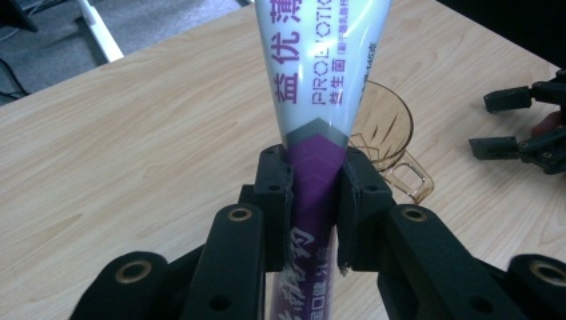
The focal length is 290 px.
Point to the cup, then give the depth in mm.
(389,142), 242 mm
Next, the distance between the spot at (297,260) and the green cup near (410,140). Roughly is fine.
no green cup in view
